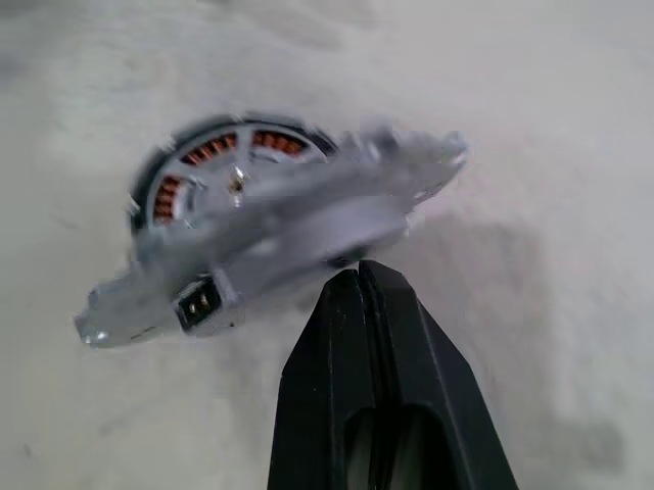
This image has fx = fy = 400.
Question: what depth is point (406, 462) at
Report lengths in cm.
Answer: 6.1

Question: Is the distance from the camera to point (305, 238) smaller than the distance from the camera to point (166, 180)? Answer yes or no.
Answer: Yes

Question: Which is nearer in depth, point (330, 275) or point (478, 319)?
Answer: point (330, 275)

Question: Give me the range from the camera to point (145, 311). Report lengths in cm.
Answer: 10.0

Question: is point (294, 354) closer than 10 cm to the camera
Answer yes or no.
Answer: Yes

